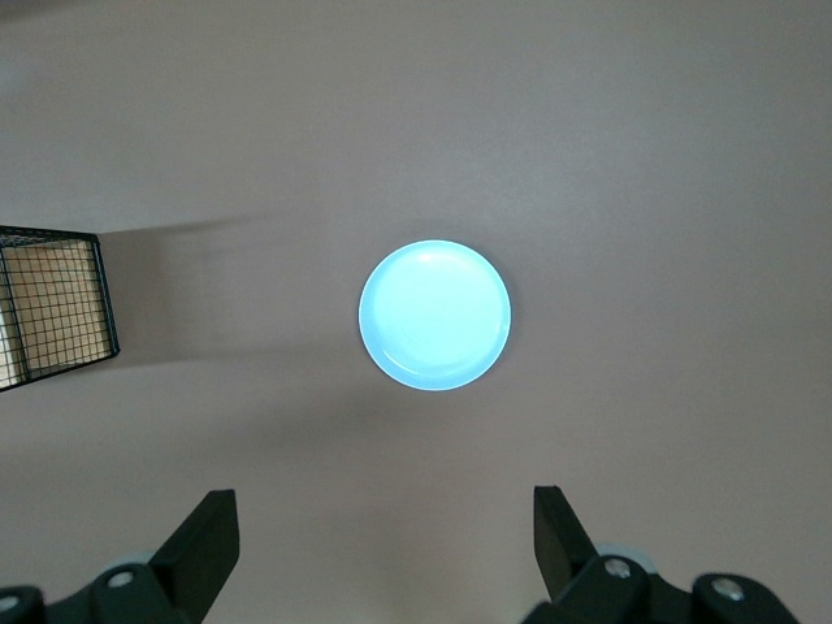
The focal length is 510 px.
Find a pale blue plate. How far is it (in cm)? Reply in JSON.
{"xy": [434, 315], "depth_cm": 62.4}
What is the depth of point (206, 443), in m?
0.657
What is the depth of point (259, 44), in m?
0.599
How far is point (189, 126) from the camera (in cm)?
61.3
